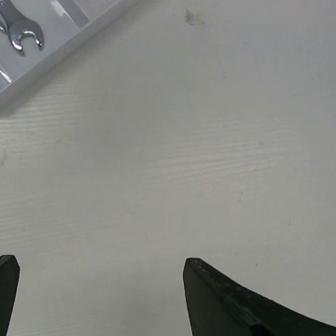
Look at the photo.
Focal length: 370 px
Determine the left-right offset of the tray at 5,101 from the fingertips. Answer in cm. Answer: 8.7cm to the left
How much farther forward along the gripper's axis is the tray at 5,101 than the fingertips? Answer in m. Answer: 0.192m
